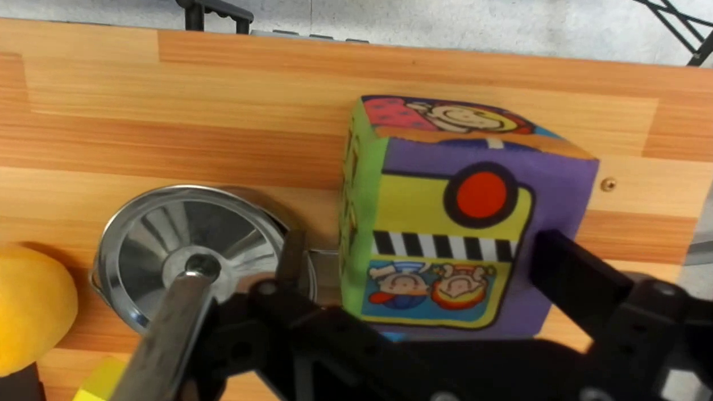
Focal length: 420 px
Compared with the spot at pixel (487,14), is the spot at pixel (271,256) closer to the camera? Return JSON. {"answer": true}
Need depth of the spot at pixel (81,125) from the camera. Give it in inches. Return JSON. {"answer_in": 8.7}
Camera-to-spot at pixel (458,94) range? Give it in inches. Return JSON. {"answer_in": 8.3}
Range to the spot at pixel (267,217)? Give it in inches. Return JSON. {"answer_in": 8.1}
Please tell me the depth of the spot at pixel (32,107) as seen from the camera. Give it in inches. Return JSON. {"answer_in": 8.6}
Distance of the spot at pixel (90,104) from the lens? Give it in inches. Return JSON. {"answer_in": 8.6}
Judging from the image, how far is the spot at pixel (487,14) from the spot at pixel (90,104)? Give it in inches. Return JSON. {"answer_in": 27.3}
